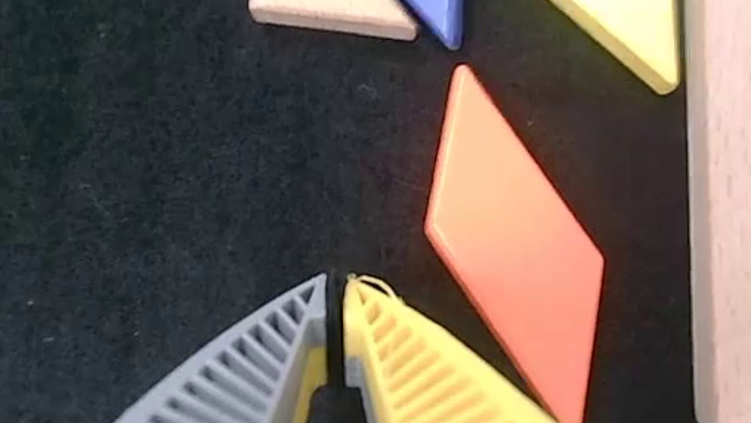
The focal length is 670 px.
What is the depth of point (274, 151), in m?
0.14
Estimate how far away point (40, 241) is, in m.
0.14
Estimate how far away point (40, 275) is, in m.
0.14
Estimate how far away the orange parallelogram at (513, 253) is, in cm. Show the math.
Physical span ≈ 2.6 cm
Edge pixels: (465, 287), (572, 213)
Span in the image = sqrt((572 - 465)^2 + (287 - 213)^2) = 130 px
Depth = focal length * physical span / span in the image = 670 * 2.6 / 130 = 13.4 cm
